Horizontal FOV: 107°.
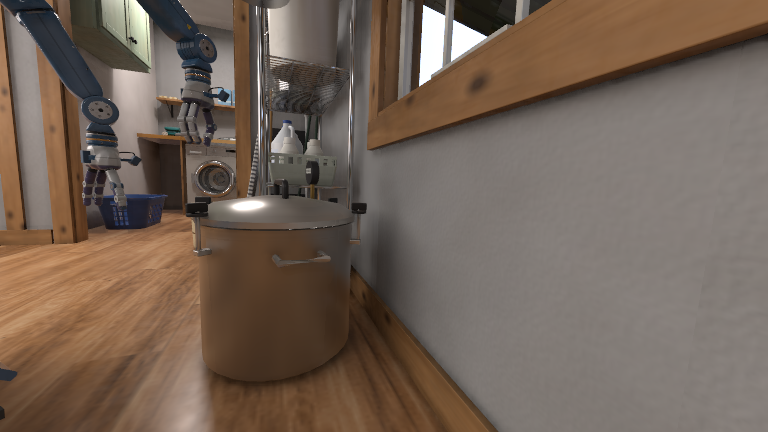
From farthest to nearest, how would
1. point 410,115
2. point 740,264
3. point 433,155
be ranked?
point 410,115 > point 433,155 > point 740,264

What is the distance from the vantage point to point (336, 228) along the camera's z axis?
71.4 centimetres

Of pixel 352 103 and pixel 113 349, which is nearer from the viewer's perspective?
pixel 113 349

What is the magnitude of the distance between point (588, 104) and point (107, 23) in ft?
10.098

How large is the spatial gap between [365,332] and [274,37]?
113.6 centimetres

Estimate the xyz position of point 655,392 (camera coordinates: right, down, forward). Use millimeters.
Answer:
(248, 161, 260)

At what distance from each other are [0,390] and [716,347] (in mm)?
1178

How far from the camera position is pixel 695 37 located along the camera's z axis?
218mm

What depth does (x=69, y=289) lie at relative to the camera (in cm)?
114.2

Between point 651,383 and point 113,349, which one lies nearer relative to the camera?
point 651,383

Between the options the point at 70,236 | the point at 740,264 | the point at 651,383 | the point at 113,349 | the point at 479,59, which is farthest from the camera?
the point at 70,236

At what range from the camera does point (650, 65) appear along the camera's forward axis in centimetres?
25.5

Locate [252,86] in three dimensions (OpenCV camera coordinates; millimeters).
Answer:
(-986, -971, 2137)

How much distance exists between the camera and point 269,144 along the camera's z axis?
1836 mm

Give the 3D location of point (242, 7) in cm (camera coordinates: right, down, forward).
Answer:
(-101.2, -149.1, 203.8)

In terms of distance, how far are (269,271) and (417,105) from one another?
498 mm

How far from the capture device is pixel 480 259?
0.482 metres

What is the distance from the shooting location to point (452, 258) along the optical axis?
55.8 cm

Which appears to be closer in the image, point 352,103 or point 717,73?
point 717,73

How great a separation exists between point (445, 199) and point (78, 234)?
8.312 feet

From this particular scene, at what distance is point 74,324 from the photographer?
0.883 meters

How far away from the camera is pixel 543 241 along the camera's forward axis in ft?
1.208

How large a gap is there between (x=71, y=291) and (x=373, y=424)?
1.342 m
